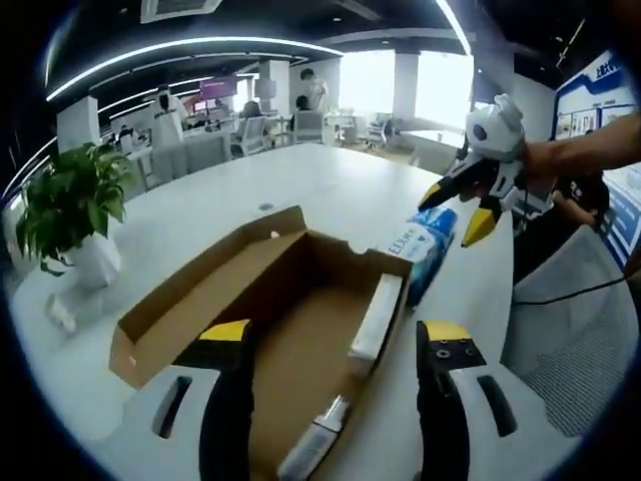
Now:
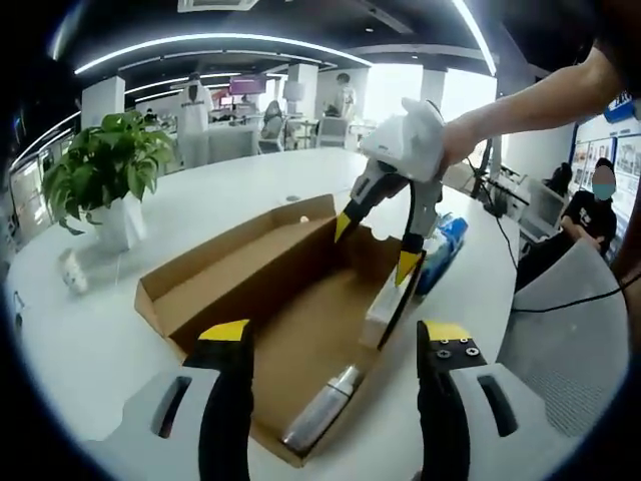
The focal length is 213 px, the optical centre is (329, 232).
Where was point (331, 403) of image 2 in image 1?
[319, 442]
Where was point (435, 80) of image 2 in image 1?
[408, 64]
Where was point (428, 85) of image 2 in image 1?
[401, 69]
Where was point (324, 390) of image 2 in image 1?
[310, 429]
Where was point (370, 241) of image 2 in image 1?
[348, 255]
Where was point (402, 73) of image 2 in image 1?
[374, 59]
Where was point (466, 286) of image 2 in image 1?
[461, 286]
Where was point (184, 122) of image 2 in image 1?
[159, 134]
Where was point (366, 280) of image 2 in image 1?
[349, 298]
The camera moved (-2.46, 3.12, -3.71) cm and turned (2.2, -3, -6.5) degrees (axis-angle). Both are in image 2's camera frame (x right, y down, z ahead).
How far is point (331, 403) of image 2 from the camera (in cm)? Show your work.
Match in image 1: (319, 442)
Lens distortion: too large to triangulate
Depth by eye: about 15.3 cm
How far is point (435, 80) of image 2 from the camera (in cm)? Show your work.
Match in image 1: (408, 64)
Lens distortion: too large to triangulate
Depth by eye: about 351.6 cm
